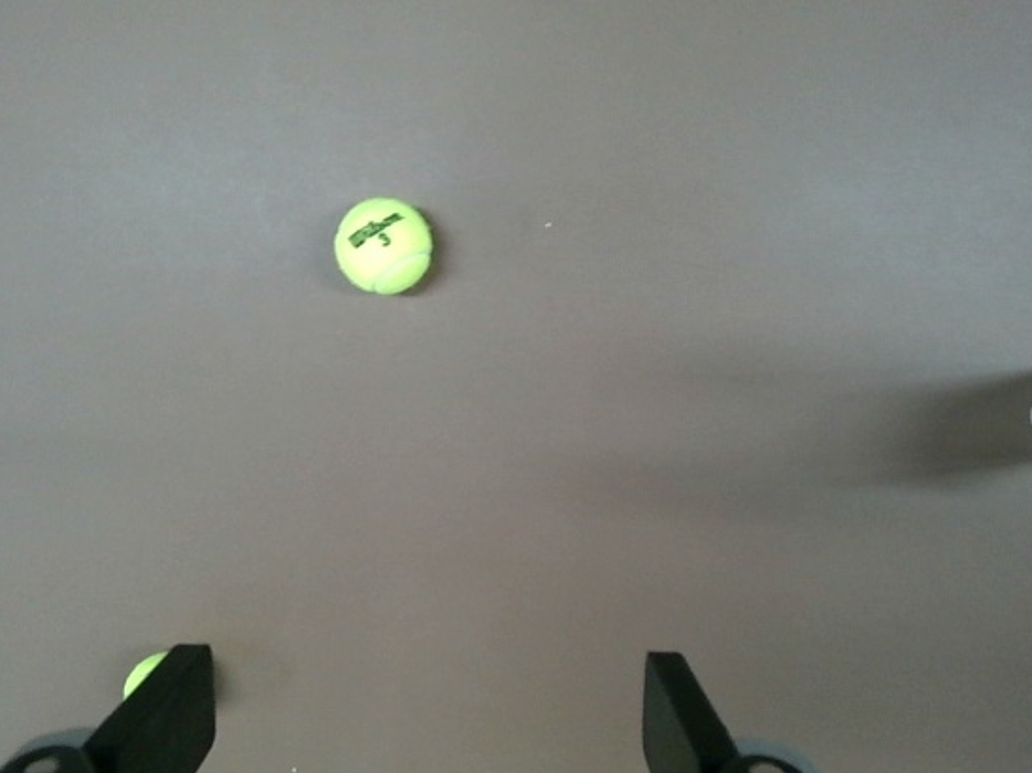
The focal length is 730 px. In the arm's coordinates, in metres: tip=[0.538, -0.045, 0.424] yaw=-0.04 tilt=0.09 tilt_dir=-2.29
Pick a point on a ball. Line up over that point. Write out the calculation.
Ball: pixel (383, 238)
Spot straight below the gripper: (495, 406)
Offset right in the picture ~ -0.073 m
Offset up in the picture ~ 0.128 m
Picture right, in the arm's axes = (cos(yaw), sin(yaw)) = (cos(-0.04), sin(-0.04)) = (0.999, -0.040)
Picture up, in the arm's axes = (-sin(yaw), cos(yaw)) = (0.040, 0.999)
Move = offset right * picture right + offset up * picture up = -0.073 * (0.999, -0.040) + 0.128 * (0.040, 0.999) = (-0.068, 0.131) m
Goal = tip + move = (0.538, -0.045) + (-0.068, 0.131) = (0.470, 0.086) m
Distance to move = sqrt((-0.068)**2 + 0.131**2) = 0.148 m
Lined up before moving (within 0.02 m)? 0.148 >= 0.02, so no
